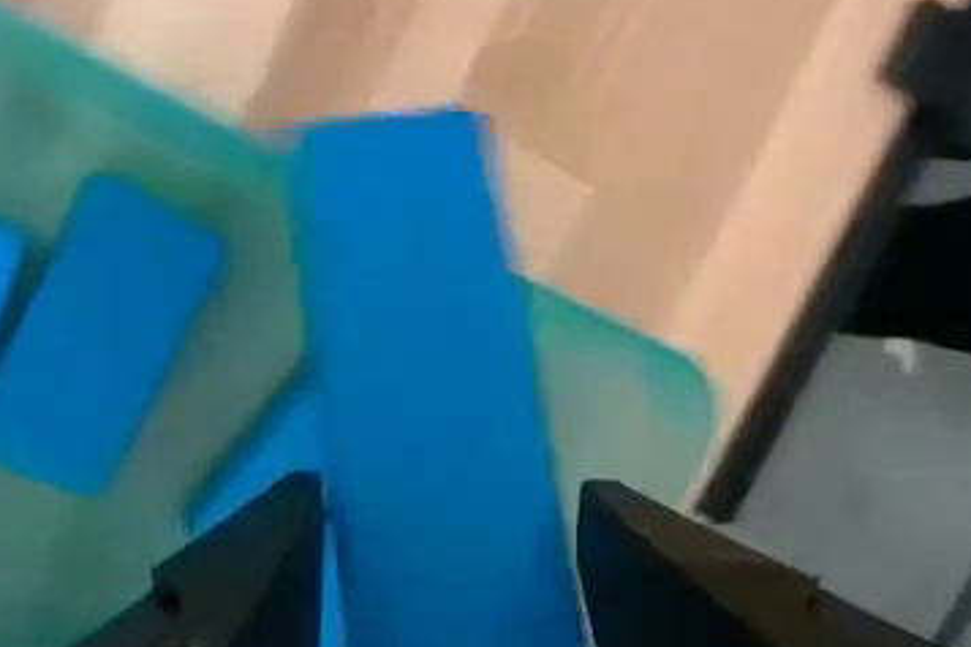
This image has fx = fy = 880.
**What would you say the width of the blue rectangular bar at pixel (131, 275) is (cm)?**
3.1cm

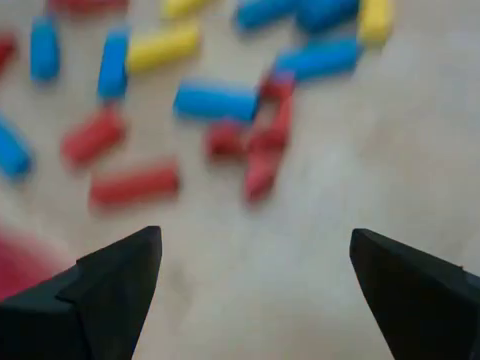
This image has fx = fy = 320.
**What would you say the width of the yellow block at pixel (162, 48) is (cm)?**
3.4cm

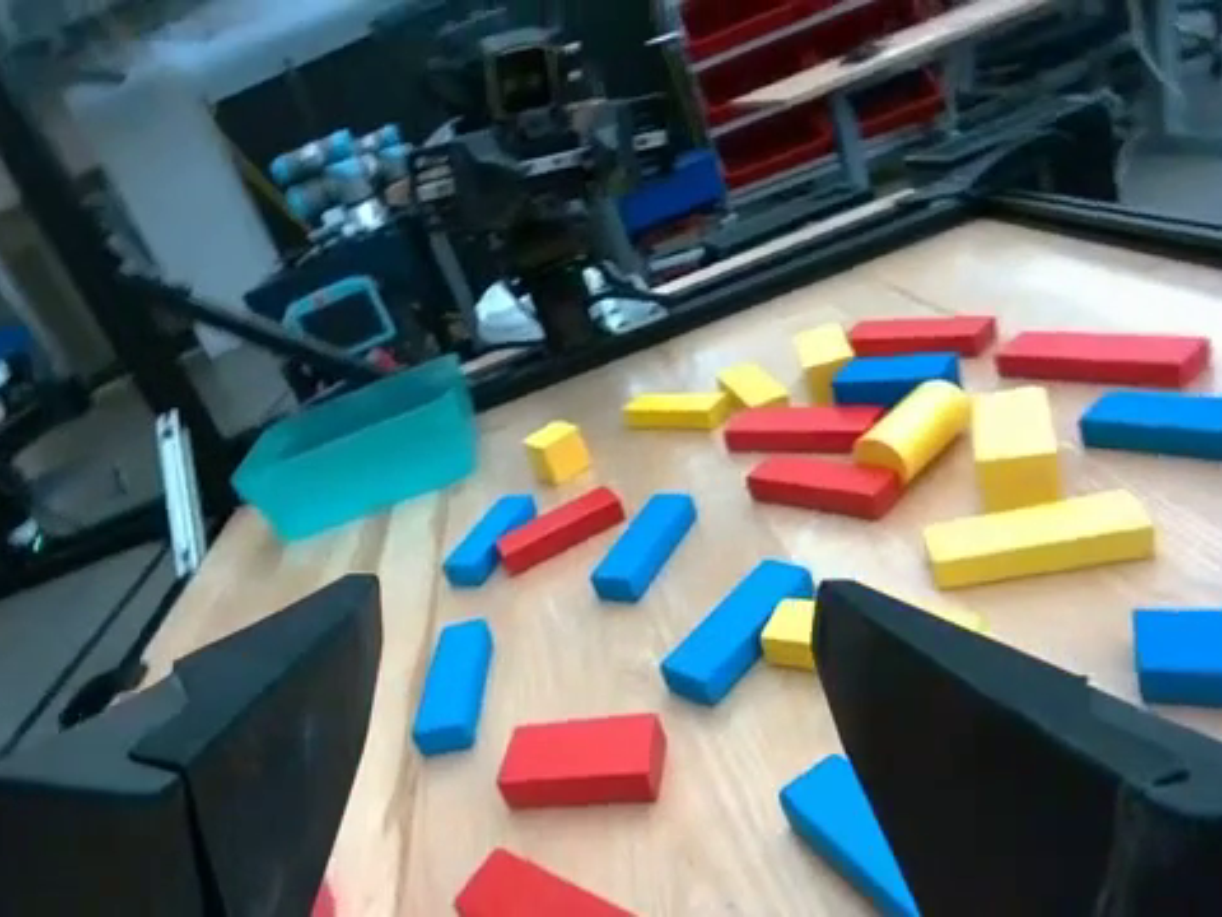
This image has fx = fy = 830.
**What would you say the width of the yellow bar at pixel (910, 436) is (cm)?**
3.1cm

